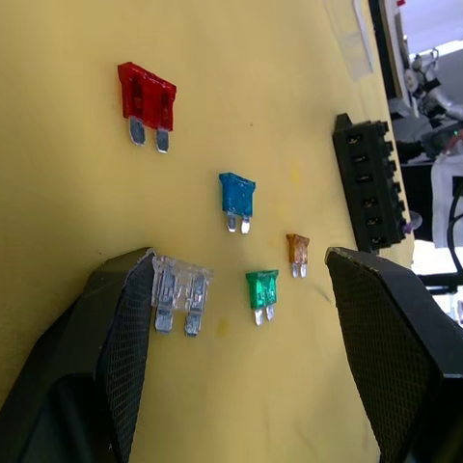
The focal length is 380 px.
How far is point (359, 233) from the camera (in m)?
0.279
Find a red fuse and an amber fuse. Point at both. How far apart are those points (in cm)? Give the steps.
Red fuse: at (147, 98), depth ≈ 10.2 cm
Amber fuse: at (297, 251), depth ≈ 17.5 cm
Gap across the image ≈ 7.3 cm
Depth gap = 17.5 − 10.2 = 7.3 cm
Distance = √(gap across the image² + depth gap²) = √(7.3² + 7.3²) = 10.3 cm
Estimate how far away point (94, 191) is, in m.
0.087
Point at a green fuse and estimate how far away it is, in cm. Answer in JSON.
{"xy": [261, 286], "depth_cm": 14.0}
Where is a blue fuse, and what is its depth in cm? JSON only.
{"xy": [236, 196], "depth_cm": 13.6}
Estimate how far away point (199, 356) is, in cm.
10.7
